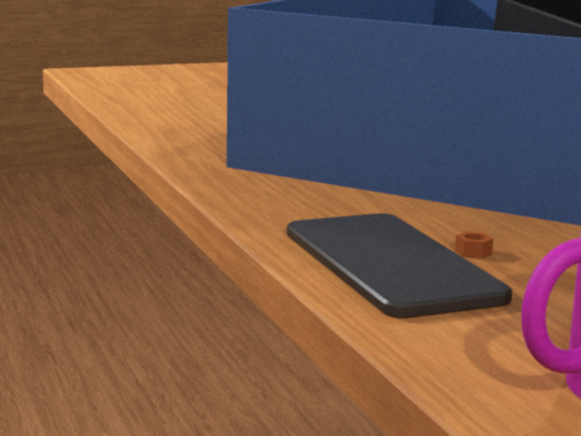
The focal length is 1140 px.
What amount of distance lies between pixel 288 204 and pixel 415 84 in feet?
0.39

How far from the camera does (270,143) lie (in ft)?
2.78

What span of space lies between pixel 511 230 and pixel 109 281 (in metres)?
2.24

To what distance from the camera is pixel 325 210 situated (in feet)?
2.51

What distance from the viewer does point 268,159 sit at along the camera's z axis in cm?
85.1

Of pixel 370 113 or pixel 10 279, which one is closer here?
pixel 370 113

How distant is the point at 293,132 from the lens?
83.5cm

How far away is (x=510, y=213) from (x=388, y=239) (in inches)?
4.99

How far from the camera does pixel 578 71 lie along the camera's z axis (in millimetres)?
722

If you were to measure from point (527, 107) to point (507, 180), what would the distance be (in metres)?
0.05

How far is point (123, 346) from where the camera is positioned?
8.170 ft

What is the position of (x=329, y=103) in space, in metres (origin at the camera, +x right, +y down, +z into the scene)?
(0.027, -0.082, 0.815)

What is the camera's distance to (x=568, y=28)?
85.2cm

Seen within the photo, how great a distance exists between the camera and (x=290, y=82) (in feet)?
2.71

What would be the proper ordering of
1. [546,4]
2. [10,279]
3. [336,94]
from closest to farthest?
[336,94]
[546,4]
[10,279]

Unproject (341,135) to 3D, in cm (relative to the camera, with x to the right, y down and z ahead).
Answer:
(3.7, -5.9, 81.6)

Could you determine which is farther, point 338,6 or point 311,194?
point 338,6
